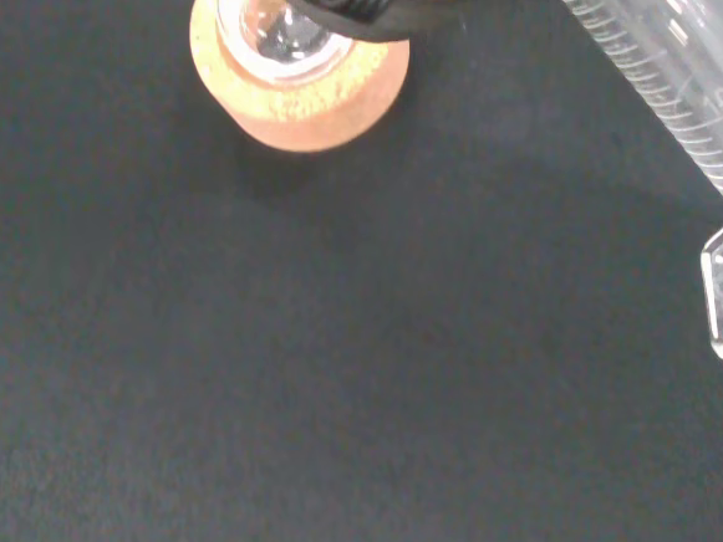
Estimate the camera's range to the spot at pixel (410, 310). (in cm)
28.0 cm.
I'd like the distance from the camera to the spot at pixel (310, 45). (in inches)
10.6 in.
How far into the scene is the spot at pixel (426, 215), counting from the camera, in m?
0.286 m.
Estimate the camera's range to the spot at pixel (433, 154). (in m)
0.291 m.
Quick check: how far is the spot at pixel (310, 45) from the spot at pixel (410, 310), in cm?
10.2 cm.
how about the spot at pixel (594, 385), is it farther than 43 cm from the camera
No.
